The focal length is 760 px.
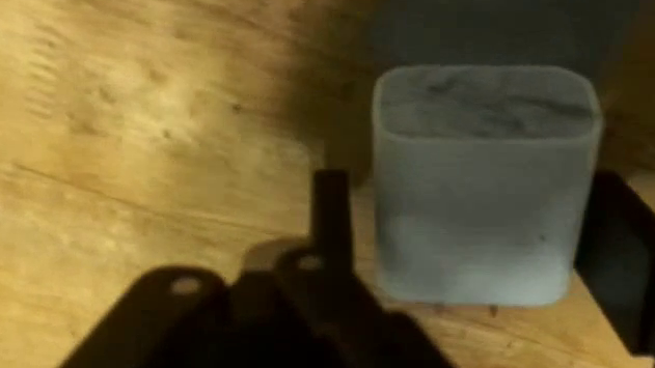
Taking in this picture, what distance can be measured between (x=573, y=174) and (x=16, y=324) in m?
0.167

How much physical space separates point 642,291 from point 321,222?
56 millimetres

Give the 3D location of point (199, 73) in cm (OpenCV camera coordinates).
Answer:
(-2.7, -2.4, 16.5)

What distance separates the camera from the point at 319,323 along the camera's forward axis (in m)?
0.100

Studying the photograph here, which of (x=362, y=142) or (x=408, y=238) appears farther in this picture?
(x=362, y=142)

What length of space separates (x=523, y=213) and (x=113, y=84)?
0.092 meters

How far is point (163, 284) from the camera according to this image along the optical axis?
11.5 cm

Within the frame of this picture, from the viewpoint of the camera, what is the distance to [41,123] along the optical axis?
178 millimetres

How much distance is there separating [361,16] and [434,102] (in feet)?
0.080

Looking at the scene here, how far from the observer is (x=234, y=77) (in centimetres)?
16.4

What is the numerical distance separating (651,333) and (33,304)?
0.165 m

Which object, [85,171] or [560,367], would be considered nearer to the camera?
[85,171]

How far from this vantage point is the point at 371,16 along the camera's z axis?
0.500 ft

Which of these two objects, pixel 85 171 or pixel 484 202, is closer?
pixel 484 202

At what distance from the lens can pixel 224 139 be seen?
175 mm

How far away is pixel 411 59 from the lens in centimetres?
15.7

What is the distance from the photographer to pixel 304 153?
17.5cm

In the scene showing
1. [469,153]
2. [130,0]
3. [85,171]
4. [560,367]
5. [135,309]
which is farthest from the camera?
[560,367]

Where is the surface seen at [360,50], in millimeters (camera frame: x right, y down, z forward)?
(7, -28, 157)

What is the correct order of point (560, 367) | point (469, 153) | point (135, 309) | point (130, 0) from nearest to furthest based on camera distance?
1. point (135, 309)
2. point (469, 153)
3. point (130, 0)
4. point (560, 367)

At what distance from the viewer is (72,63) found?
16.7 cm

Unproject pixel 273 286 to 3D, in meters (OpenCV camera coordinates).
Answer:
(-0.008, 0.016, 0.120)

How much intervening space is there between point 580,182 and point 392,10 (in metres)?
0.050
